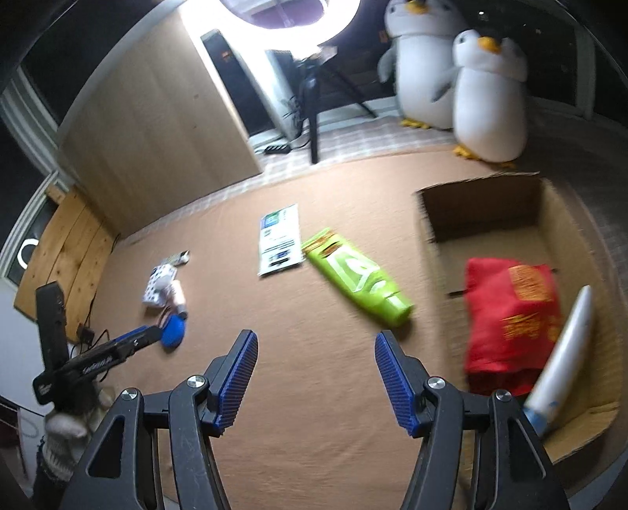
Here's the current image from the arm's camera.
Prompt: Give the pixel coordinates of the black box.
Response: no black box in this image

Prompt: Is a cardboard box in the frame? (yes/no)
Response: yes

Prompt: Please tell me the depth of pixel (x=208, y=89) as seen from the camera. Roughly is fine. Write numbers in words.
Response: thirty-one centimetres

